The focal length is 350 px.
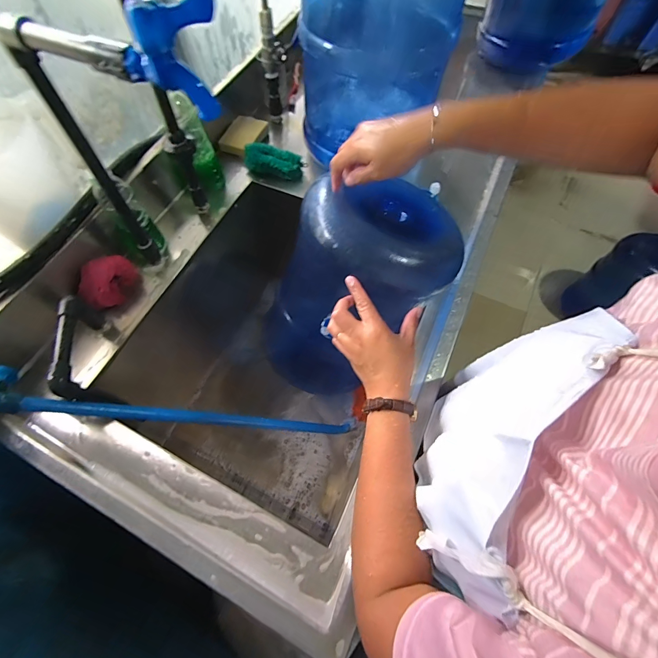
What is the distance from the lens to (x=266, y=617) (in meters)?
0.398

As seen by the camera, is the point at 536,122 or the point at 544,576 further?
the point at 536,122

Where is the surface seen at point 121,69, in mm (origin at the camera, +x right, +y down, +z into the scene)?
(-176, -218, 275)

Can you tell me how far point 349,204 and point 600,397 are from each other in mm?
353

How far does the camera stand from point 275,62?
0.684 metres

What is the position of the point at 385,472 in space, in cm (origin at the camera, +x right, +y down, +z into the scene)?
(5.6, 15.1, 37.2)

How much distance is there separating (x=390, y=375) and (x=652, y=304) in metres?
0.232

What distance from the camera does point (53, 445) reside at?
46.8 cm

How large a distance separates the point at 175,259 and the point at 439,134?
1.577ft

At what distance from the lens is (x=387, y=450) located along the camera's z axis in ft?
1.253

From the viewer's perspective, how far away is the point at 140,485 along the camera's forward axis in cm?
45.3

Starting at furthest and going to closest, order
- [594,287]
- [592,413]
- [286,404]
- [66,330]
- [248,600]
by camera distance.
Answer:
[594,287] → [286,404] → [66,330] → [248,600] → [592,413]

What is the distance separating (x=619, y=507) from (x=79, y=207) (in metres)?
0.677

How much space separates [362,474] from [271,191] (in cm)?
56.1

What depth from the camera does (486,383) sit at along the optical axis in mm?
334

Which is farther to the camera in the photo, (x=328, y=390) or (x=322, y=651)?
(x=328, y=390)

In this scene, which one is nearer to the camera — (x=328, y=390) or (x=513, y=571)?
(x=513, y=571)

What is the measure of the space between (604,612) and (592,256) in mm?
2054

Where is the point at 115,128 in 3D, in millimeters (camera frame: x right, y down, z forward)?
(-422, -392, 642)

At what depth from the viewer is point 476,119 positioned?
0.358 metres

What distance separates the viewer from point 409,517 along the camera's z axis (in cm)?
35.1

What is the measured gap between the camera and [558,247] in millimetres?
1850

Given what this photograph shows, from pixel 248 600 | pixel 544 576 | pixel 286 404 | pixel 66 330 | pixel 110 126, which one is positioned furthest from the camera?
pixel 286 404
